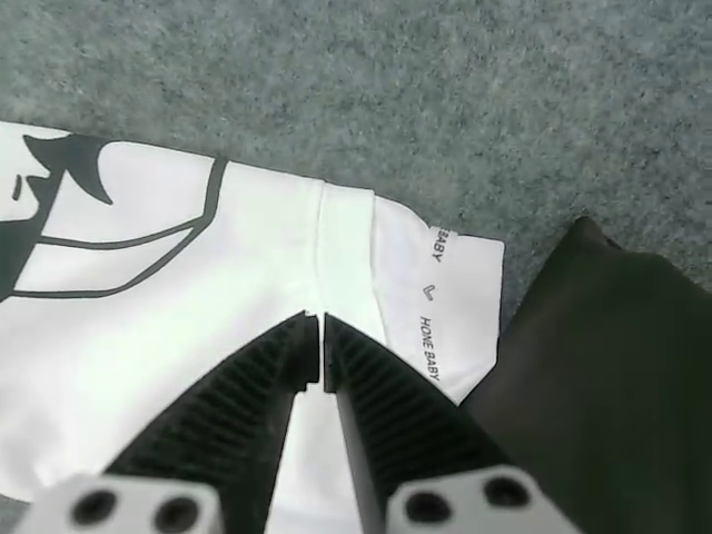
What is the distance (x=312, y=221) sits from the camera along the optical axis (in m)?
0.188

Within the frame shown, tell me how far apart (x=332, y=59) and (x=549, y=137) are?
8.6cm

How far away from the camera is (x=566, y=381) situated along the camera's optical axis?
0.192 m

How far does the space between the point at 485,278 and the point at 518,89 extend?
0.072 meters

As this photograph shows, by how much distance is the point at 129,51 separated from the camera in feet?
0.584

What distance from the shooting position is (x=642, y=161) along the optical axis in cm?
19.6

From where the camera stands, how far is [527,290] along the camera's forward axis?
20.1 cm

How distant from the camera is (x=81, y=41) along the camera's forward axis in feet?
0.579

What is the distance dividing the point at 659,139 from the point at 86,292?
22.2 cm

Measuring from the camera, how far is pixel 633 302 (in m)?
0.186

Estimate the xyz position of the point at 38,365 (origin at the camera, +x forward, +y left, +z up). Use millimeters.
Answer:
(181, 112, -37)

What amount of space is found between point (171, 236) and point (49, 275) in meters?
0.045

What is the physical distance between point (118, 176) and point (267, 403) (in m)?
0.123

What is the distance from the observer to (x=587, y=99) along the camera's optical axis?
190 mm

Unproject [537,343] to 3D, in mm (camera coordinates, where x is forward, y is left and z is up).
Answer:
(194, -72, -32)

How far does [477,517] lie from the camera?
0.071 meters

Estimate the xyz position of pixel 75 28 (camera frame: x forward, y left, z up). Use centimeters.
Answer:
(17.5, 9.5, 8.1)

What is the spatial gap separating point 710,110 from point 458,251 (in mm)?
110
